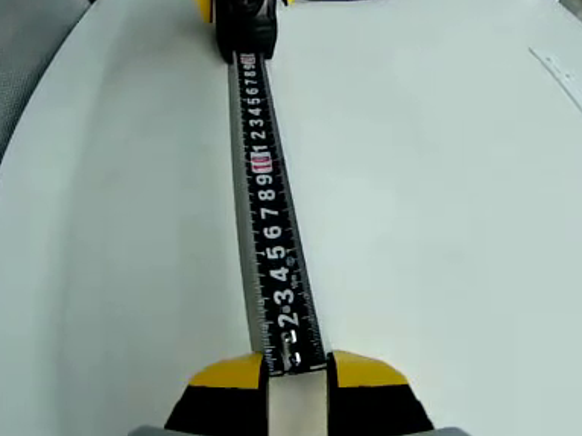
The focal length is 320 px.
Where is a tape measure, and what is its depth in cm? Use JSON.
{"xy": [283, 318], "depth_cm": 12.3}
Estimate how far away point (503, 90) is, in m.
0.253
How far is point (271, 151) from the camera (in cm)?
17.3
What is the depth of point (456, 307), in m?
0.146
